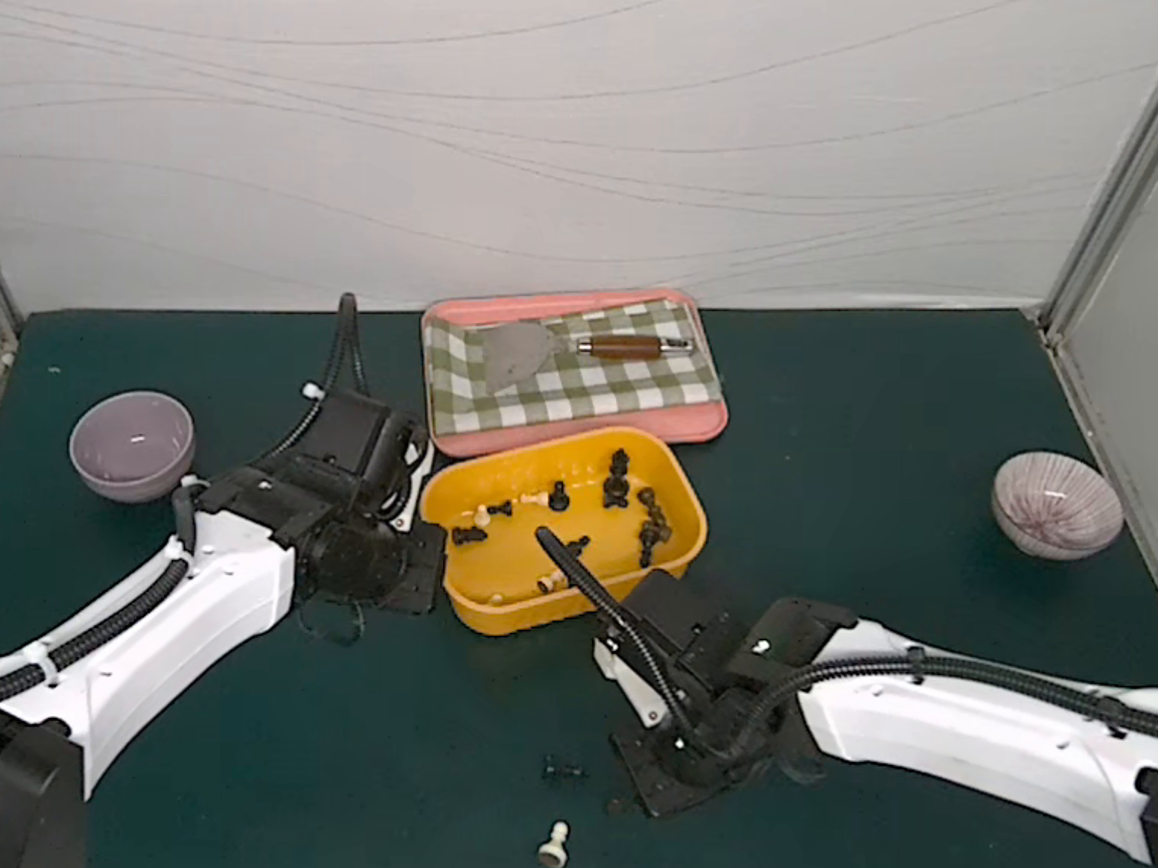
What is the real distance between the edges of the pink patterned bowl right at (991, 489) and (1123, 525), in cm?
11.5
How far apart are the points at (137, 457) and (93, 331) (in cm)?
24.6
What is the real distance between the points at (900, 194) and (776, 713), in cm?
76.6
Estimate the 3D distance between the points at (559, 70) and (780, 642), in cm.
61.6
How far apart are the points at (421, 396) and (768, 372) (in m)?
0.37
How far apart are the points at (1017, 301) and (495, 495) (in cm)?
67.6
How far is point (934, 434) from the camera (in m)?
1.15
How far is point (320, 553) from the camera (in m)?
0.64
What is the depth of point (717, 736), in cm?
63.7
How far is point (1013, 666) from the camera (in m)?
0.54
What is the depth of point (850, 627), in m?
0.62
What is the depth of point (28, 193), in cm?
113.2
